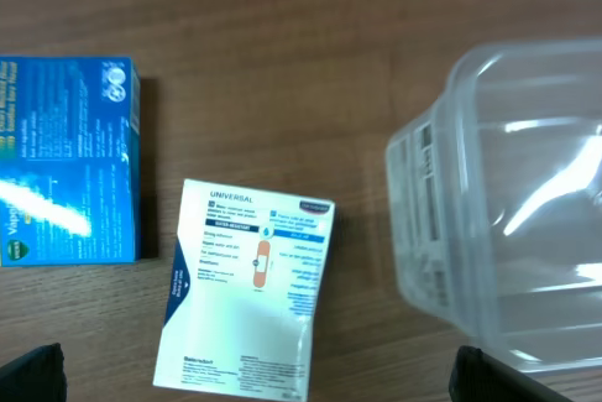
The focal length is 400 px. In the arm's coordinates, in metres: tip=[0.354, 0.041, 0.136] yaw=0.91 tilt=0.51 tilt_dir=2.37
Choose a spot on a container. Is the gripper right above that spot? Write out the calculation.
Container: at (522, 162)
Spot straight below the gripper: (245, 302)
Gap right in the picture ≈ 0.179 m
Gap up in the picture ≈ 0.084 m
Picture right, in the arm's axes = (cos(yaw), sin(yaw)) = (cos(0.91), sin(0.91)) = (0.614, 0.790)
Picture up, in the arm's axes = (-sin(yaw), cos(yaw)) = (-0.790, 0.614)
Move = gap right * picture right + gap up * picture up = 0.179 * (0.614, 0.790) + 0.084 * (-0.790, 0.614) = (0.044, 0.193) m
Goal = tip + move = (0.354, 0.041) + (0.044, 0.193) = (0.398, 0.234) m
Distance to move = sqrt(0.044^2 + 0.193^2) = 0.198 m
Lined up (within 0.02 m)? 0.198 >= 0.02, so no
